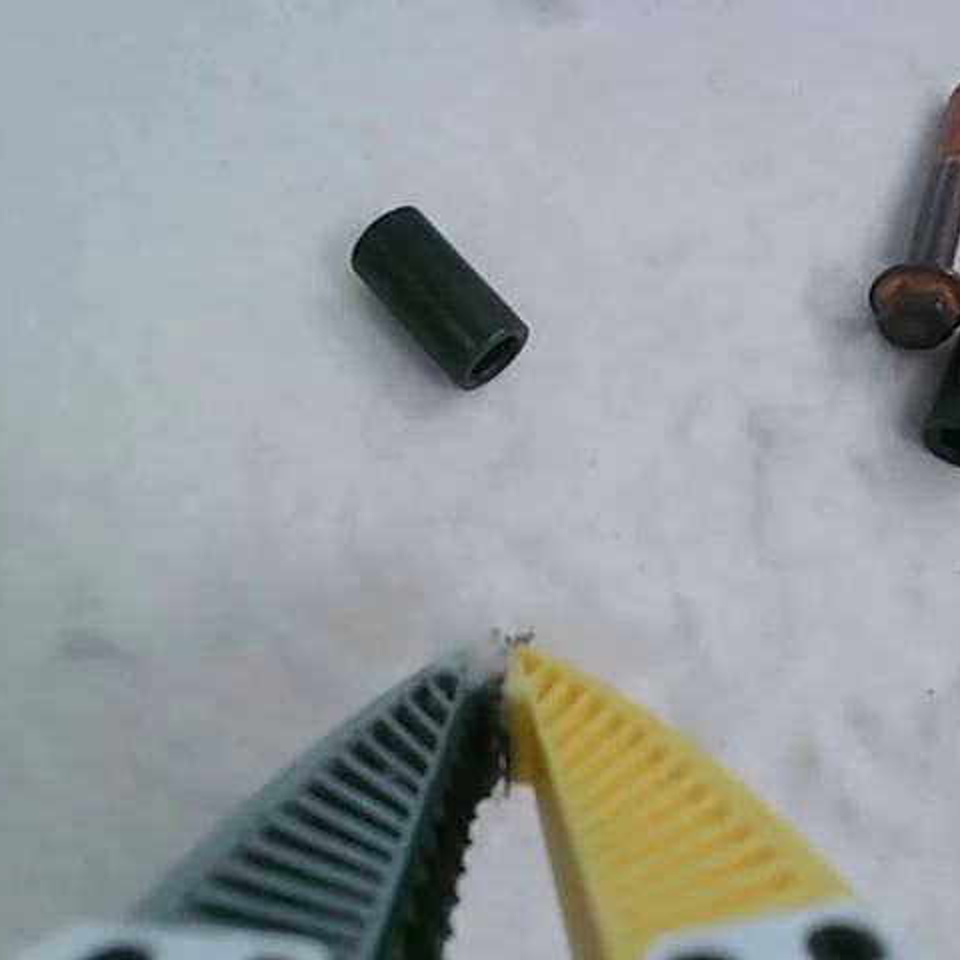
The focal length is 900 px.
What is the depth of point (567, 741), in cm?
10.8
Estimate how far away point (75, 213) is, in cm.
18.8
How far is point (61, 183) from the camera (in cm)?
19.0
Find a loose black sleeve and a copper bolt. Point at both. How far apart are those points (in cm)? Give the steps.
Loose black sleeve: at (441, 301), depth ~ 17.5 cm
Copper bolt: at (941, 219), depth ~ 19.9 cm
Offset across the image ~ 11.0 cm
Depth offset = 19.9 - 17.5 = 2.4 cm
Distance = sqrt(offset across the image**2 + depth offset**2) = sqrt(11.0**2 + 2.4**2) = 11.3 cm
